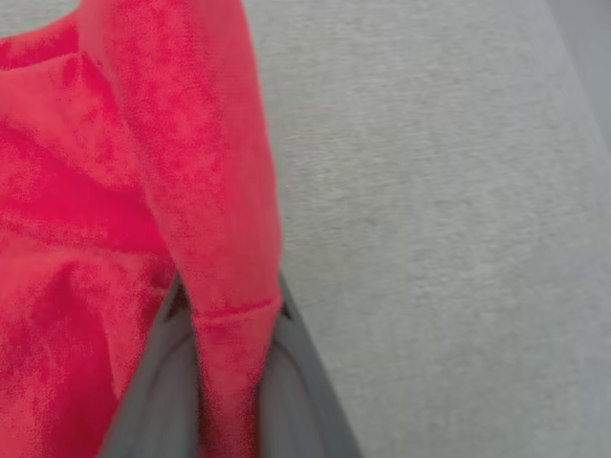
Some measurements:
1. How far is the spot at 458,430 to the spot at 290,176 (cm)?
11.3 cm
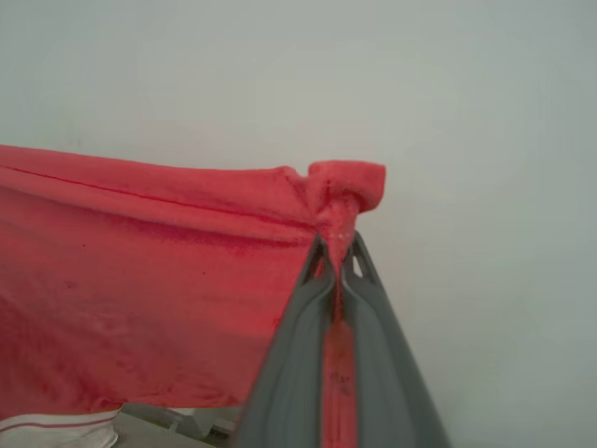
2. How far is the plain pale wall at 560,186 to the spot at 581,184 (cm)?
1.3 cm
